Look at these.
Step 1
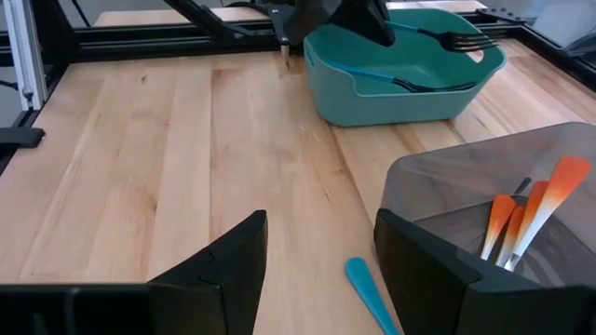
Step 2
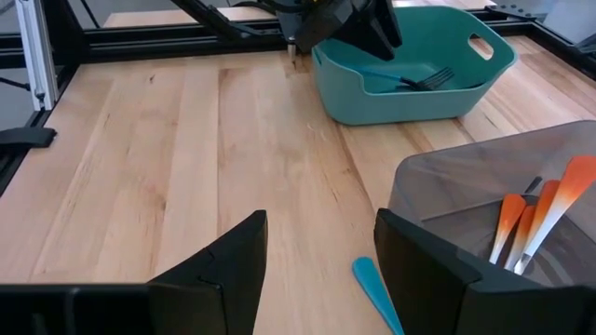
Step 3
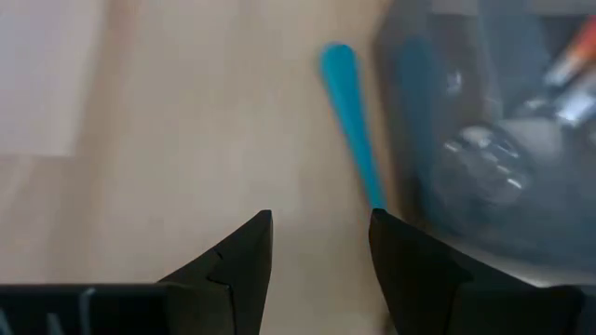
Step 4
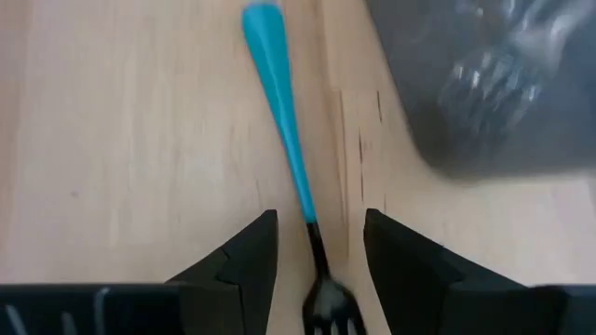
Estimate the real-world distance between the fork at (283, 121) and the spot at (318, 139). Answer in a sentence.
As the crow flies, the fork at (283, 121) to the spot at (318, 139) is 0.017m.

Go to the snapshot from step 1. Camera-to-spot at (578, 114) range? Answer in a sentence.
The scene depth at the spot at (578, 114) is 0.389m.

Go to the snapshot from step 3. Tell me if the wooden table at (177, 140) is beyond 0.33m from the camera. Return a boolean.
false

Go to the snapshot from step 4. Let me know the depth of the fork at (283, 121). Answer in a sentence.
As far as I can tell, the fork at (283, 121) is 0.125m from the camera.

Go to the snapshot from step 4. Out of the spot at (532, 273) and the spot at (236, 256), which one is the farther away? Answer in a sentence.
Of the spot at (532, 273) and the spot at (236, 256), the more distant from the viewpoint is the spot at (532, 273).

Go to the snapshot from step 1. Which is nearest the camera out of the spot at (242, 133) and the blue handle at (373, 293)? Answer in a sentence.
Measured from the camera, the closer of the spot at (242, 133) and the blue handle at (373, 293) is the blue handle at (373, 293).

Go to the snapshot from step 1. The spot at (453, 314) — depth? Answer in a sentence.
From where the picture was taken, the spot at (453, 314) is about 0.063m away.

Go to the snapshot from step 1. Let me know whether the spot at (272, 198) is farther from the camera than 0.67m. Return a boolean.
false

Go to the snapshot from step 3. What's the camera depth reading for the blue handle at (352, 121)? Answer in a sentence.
The distance between the lens and the blue handle at (352, 121) is 0.142m.

